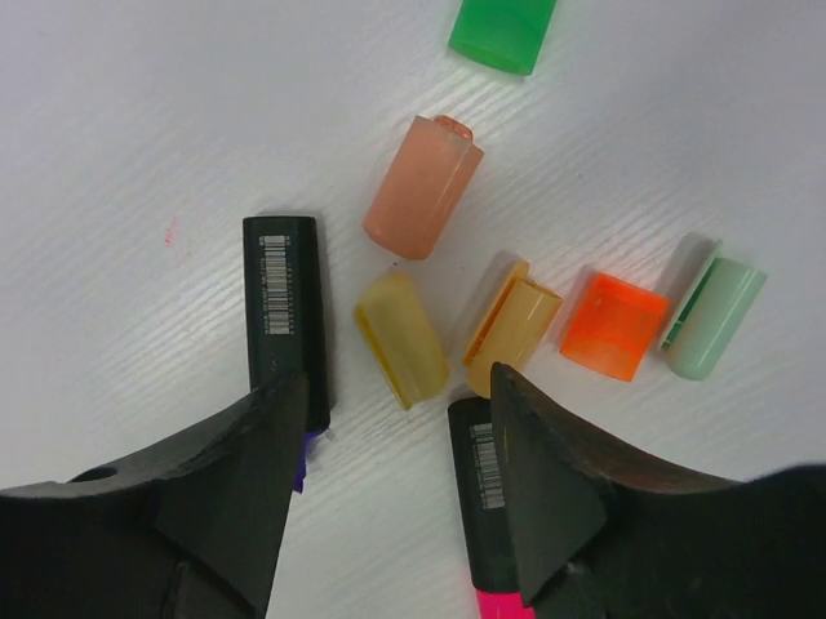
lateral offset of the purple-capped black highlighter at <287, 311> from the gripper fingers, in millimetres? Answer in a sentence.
Lining my fingers up with the purple-capped black highlighter at <287, 311> takes a sideways move of 37 millimetres left.
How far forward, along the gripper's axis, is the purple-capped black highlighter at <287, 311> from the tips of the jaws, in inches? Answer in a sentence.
The forward distance from the fingertips along the gripper's pointing direction to the purple-capped black highlighter at <287, 311> is 1.1 inches.
